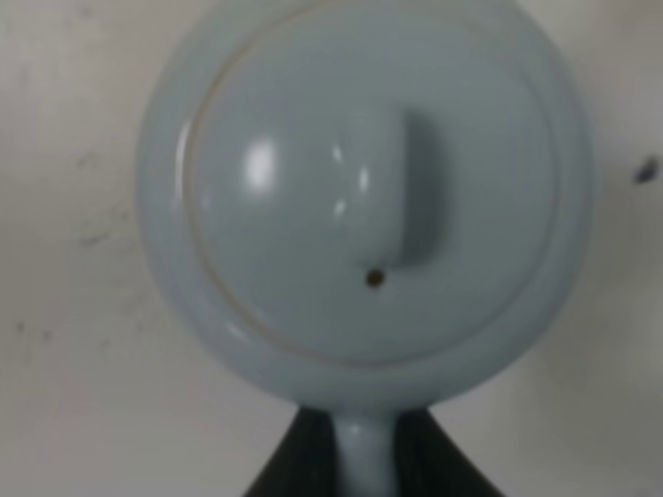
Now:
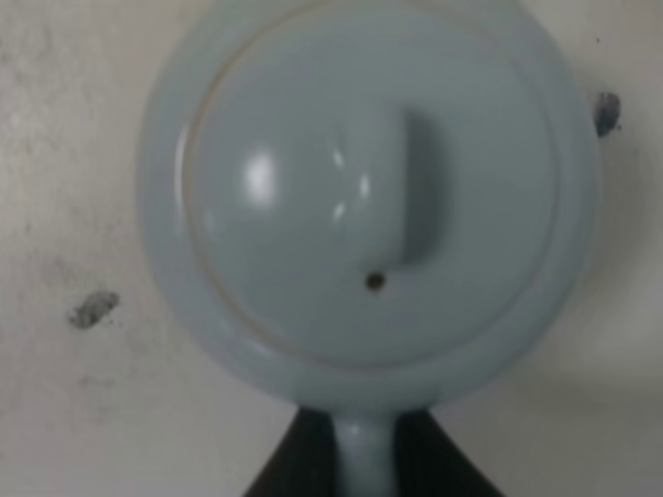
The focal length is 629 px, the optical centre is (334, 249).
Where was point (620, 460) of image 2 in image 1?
[620, 397]
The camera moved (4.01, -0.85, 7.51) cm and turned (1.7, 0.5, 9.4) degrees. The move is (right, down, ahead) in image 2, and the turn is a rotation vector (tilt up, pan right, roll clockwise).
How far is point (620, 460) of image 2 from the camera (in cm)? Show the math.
Match in image 1: (620, 397)
Lens distortion: small
Corrected for the turn = (620, 397) rotated by (-1.7, -0.5, -9.4) degrees = (637, 368)
Shift in y = 368 - 460 = -92 px
Pixels from centre = 368 - 249 = 119 px
Depth = (focal length * move down - pixels from centre * move ahead) / shift = (629 * (-0.85) - 119 * 7.51) / (-92) = (-534.65 - 893.69) / (-92) = -1428.34 / (-92) = 15.5 cm
